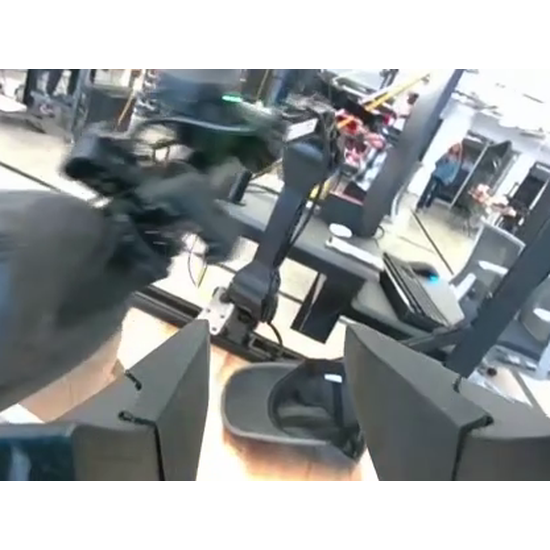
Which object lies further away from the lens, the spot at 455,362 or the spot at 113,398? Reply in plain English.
The spot at 455,362 is the more distant one.
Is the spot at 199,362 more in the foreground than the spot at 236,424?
Yes.
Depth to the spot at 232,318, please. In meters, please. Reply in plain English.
Close to 0.750m.
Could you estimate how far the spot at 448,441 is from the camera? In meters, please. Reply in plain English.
Looks like 0.068m.
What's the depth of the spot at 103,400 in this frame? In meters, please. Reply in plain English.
The depth is 0.063m.
